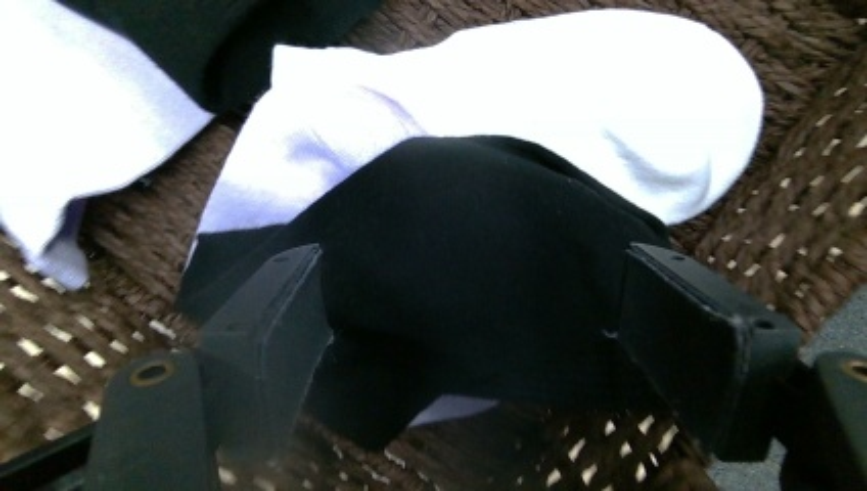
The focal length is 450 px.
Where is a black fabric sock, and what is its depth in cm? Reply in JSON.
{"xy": [473, 236], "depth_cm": 14.0}
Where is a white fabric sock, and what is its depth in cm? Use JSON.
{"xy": [624, 86], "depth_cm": 15.1}
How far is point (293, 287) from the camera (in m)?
0.081
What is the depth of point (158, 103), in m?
0.156
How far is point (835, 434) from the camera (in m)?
0.054
